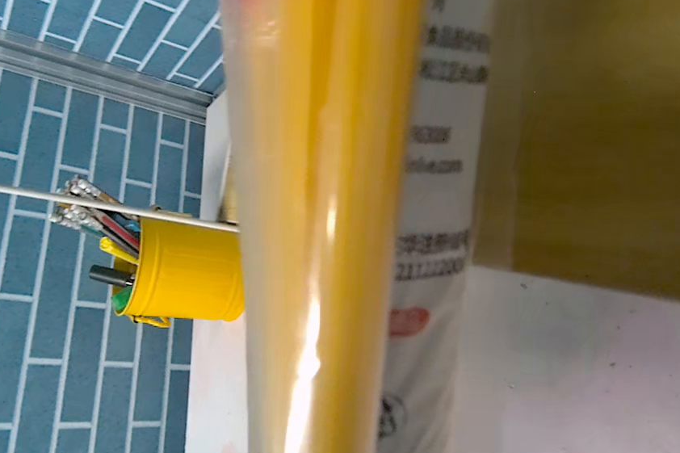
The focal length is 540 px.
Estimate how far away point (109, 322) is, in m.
0.637
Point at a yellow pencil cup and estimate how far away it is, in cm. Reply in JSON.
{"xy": [187, 280], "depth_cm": 49.6}
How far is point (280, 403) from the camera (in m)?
0.066
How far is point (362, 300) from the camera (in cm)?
6.3
